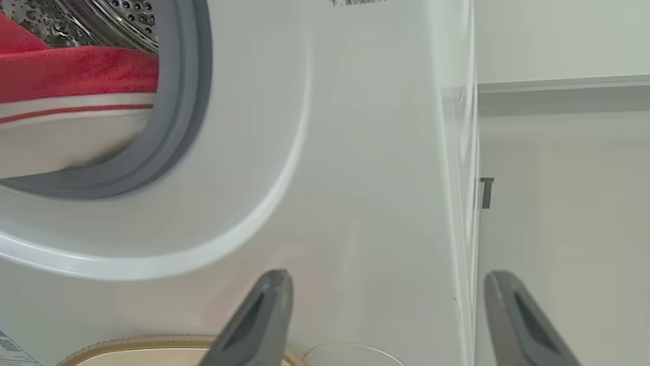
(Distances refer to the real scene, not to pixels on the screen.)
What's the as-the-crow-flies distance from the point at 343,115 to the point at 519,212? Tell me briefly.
I get 527 millimeters.
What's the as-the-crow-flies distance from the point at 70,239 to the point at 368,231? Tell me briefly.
I get 276 millimeters.
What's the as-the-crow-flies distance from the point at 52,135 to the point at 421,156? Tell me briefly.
I get 263 millimeters.
